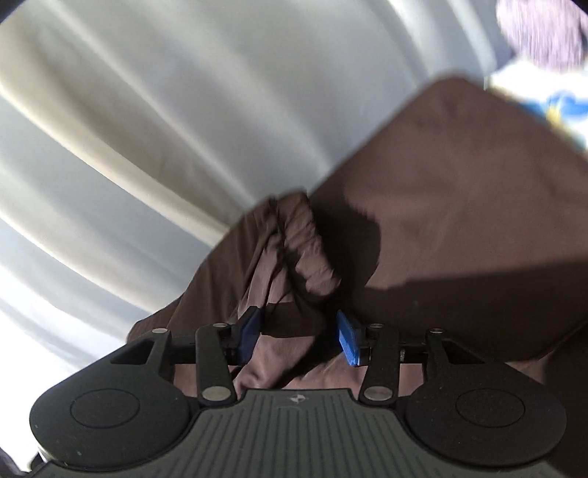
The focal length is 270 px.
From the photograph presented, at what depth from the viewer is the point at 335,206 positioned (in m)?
0.195

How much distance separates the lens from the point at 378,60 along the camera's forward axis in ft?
1.038

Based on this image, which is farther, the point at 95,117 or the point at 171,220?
the point at 171,220

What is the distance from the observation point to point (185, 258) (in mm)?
477

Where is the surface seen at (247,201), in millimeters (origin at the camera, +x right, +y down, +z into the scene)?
(-83, -82, 436)

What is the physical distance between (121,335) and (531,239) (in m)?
0.782

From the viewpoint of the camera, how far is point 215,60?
0.940 ft

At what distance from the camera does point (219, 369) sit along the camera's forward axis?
2.61 inches

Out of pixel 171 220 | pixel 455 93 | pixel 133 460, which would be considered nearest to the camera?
pixel 133 460

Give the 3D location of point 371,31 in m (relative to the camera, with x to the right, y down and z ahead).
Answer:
(0.104, -0.313, 0.285)

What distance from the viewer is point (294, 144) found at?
1.278ft

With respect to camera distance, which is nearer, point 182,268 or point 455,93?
point 455,93

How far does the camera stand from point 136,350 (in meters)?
0.075

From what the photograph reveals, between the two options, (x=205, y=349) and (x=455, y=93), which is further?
(x=455, y=93)

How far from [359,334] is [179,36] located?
390 millimetres

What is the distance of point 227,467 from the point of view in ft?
0.117

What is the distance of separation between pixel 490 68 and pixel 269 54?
1.277ft

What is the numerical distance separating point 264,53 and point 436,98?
0.237 m

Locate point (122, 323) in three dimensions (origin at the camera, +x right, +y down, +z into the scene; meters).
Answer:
(-0.432, 0.175, 0.553)

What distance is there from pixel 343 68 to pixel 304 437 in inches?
16.18

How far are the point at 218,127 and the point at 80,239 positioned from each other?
32.8 centimetres

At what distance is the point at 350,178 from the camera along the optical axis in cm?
20.4

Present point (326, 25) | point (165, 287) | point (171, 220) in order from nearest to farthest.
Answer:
1. point (326, 25)
2. point (171, 220)
3. point (165, 287)
